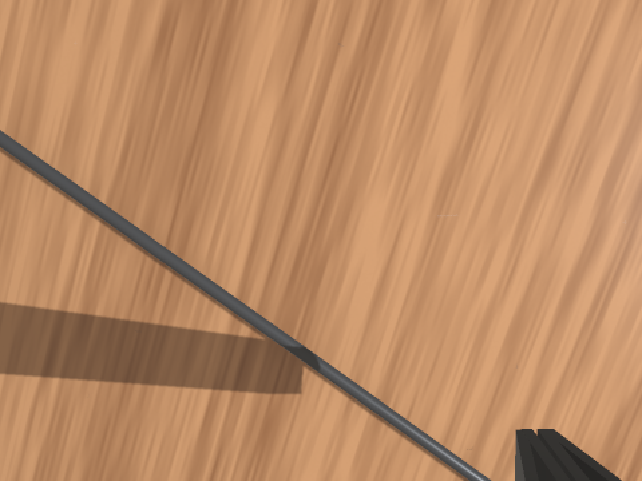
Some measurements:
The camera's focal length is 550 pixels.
1. Would you say the spot at 46,144 is left or right of the gripper?
left
2. What's the camera's distance to the spot at 462,110 (centimeters)?
14.9 cm
3. Can you tell me how I should move the hand, sideways, vertically and forward or back, to get to the spot at 361,52 (centimeters)?
3.7 cm to the left, 9.4 cm up, 3.7 cm forward
4. I'm trying to aim at the spot at 462,110 — tell me the sideways and up/down shift. I need it in centimeters.
1.0 cm to the left, 8.0 cm up
